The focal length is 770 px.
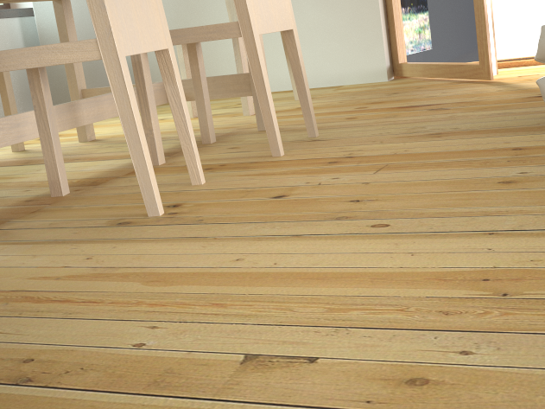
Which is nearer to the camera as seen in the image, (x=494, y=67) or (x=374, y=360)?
(x=374, y=360)

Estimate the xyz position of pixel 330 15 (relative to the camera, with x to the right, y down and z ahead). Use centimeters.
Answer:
(33, -109, 436)

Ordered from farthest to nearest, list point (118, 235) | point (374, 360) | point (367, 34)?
point (367, 34)
point (118, 235)
point (374, 360)

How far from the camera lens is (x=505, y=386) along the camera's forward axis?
0.85 m

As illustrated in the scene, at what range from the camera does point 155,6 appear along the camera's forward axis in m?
2.05

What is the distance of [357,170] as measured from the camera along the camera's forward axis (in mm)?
2065

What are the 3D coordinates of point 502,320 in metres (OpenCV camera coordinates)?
(0.31, 0.15, 1.01)

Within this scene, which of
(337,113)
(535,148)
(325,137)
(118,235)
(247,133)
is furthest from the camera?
(337,113)

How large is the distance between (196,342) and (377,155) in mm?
1254

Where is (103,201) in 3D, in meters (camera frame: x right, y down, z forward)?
(-0.46, -0.01, 2.16)

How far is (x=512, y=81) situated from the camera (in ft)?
11.5

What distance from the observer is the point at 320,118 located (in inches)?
125

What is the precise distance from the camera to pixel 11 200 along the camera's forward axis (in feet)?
7.76

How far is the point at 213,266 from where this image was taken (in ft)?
4.69

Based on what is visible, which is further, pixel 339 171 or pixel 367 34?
pixel 367 34

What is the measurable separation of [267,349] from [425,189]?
828mm

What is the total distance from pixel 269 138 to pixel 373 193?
72cm

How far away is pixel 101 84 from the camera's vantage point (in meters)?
4.82

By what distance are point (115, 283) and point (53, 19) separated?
3.60 metres

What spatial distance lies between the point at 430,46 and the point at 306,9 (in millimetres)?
819

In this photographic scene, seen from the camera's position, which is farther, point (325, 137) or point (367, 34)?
point (367, 34)

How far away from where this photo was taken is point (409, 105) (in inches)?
126

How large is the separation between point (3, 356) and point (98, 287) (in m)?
0.27
